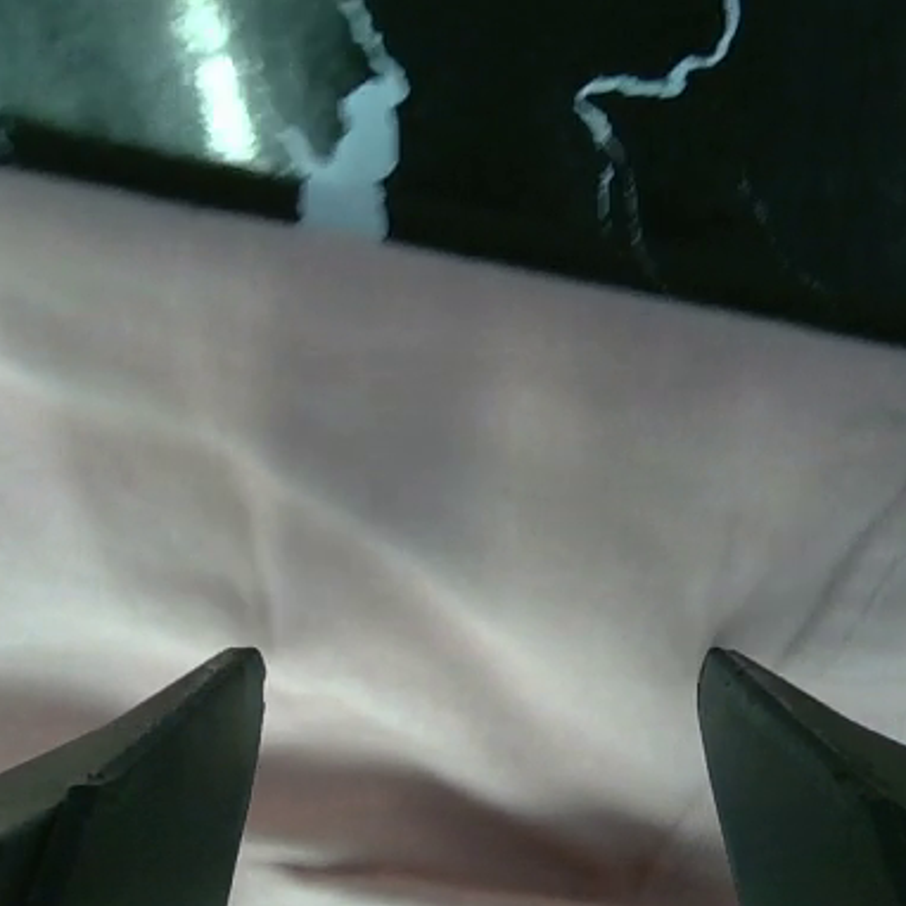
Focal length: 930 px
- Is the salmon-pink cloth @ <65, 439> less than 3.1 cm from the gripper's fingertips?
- No.
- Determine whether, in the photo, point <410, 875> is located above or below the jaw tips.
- Below.
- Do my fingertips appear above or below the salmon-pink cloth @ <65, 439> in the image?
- Below.
